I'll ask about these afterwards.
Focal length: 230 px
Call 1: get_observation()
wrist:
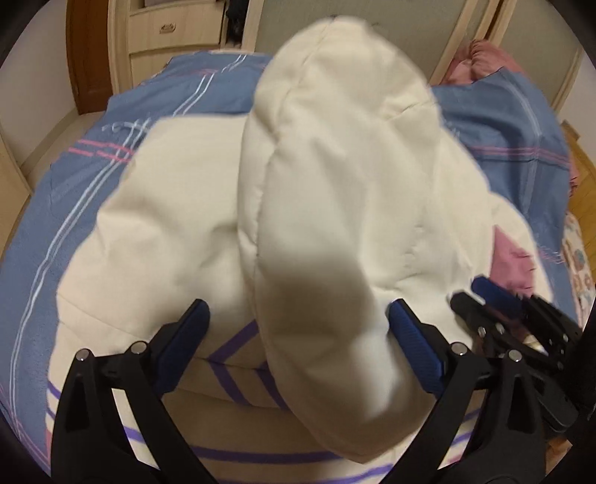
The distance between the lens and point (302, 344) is 0.09 m.
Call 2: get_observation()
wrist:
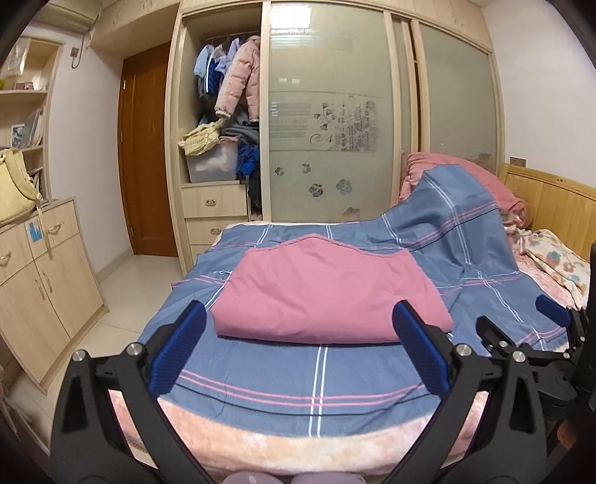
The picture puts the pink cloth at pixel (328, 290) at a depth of 0.48 m.
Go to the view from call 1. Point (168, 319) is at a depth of 0.09 m.
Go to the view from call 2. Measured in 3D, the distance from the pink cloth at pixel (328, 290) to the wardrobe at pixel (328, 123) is 1.00 m.
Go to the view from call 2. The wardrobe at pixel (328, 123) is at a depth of 1.14 m.
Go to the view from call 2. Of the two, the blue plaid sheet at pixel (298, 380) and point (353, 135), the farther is point (353, 135).
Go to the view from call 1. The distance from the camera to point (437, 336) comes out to 0.07 m.
